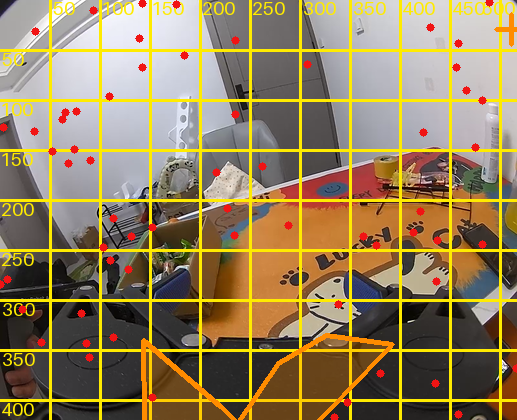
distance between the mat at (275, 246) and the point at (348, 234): 6.5 inches
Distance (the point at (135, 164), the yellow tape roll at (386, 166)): 85.6 inches
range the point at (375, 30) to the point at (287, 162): 58.9 inches
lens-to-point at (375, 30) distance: 35.5 inches
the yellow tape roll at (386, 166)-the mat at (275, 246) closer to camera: the mat
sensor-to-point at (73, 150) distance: 73.5 inches
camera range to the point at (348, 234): 19.8 inches
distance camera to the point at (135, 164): 81.4 inches
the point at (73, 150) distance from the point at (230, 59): 72.3 inches
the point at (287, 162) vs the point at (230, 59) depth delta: 20.2 inches
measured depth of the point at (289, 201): 27.4 inches
